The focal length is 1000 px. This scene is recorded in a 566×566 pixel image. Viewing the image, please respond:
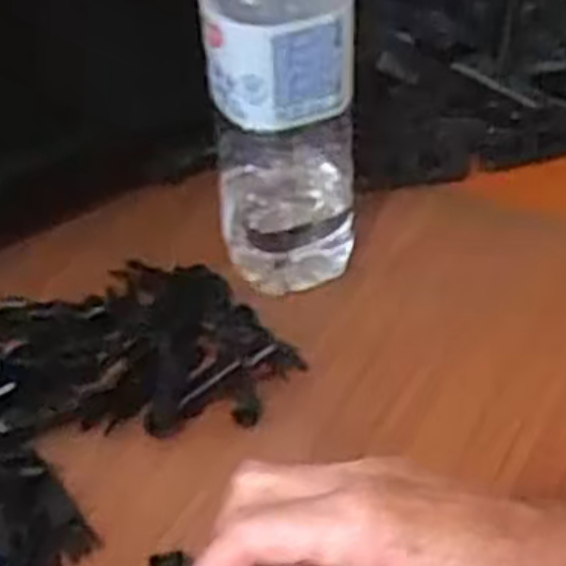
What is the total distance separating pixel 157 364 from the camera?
0.47m

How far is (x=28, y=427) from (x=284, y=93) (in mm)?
184

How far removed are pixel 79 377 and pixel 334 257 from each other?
152 mm

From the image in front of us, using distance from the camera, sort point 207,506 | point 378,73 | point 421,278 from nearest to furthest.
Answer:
point 207,506, point 421,278, point 378,73

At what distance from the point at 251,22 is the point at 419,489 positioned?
20.9cm

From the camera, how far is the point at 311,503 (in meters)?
0.34

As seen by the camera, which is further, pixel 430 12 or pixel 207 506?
pixel 430 12

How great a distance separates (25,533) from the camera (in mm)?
394

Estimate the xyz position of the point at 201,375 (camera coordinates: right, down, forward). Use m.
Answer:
(-0.038, 0.044, 0.469)

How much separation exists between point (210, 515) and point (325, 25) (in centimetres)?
21.3

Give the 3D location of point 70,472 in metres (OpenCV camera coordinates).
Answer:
(-0.093, 0.083, 0.436)

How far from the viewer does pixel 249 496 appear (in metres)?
0.35

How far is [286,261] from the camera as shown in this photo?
0.53 m

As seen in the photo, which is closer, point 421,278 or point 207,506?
point 207,506

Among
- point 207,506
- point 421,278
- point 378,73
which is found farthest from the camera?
point 378,73

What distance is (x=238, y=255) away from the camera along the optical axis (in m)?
0.54

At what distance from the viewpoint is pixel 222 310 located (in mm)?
504

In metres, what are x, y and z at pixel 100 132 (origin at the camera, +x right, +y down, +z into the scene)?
(-0.100, -0.081, 0.572)

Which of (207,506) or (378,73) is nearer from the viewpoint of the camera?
(207,506)

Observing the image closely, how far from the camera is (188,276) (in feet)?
1.71

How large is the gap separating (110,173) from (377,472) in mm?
311

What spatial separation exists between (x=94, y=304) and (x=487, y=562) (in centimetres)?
26.5

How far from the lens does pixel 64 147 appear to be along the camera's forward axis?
0.58m
